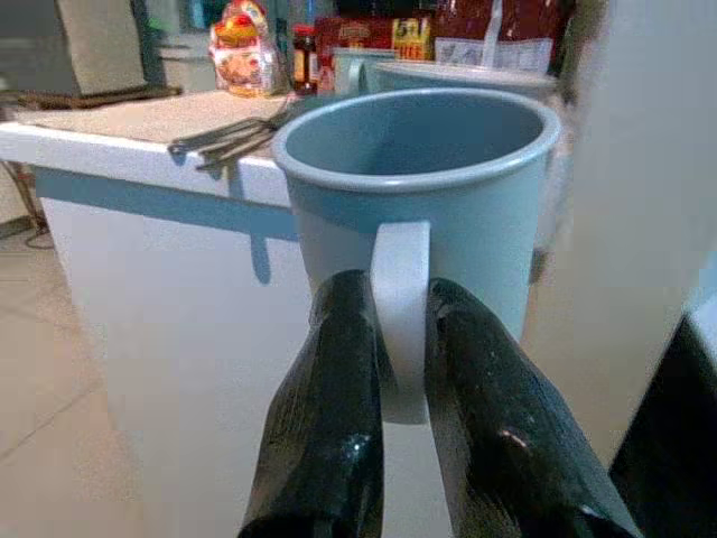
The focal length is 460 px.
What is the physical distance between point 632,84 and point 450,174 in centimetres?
18.4

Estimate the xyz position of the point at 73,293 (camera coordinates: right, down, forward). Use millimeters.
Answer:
(-335, 32, 529)

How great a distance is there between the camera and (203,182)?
370 millimetres

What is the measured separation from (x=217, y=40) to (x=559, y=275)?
0.64 metres

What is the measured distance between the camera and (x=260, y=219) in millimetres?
376

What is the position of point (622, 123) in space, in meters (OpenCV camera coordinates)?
(0.134, -0.072, 0.231)

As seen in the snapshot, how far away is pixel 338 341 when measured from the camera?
0.229 feet

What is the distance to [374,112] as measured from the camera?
0.540ft

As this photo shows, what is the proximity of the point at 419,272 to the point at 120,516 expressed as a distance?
1004 millimetres

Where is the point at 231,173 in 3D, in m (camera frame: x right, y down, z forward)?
(-0.101, -0.072, 0.356)

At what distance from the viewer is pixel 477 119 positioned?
15.8 cm

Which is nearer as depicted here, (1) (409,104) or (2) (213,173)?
(1) (409,104)

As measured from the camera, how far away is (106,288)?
0.50 m

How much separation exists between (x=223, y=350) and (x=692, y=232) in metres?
0.41

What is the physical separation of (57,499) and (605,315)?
40.57 inches

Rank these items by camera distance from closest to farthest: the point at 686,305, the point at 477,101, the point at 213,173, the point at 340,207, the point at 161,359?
the point at 340,207, the point at 477,101, the point at 686,305, the point at 213,173, the point at 161,359

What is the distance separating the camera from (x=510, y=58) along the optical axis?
1.807 ft

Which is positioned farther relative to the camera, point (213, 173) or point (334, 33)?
point (334, 33)

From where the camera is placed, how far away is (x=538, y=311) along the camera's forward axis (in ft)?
0.96

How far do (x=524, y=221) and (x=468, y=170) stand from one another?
2.9 cm

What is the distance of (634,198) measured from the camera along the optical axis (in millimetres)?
243

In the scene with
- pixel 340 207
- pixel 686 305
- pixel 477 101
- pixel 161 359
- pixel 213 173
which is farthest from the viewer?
pixel 161 359

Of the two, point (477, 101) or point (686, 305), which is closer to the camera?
point (477, 101)
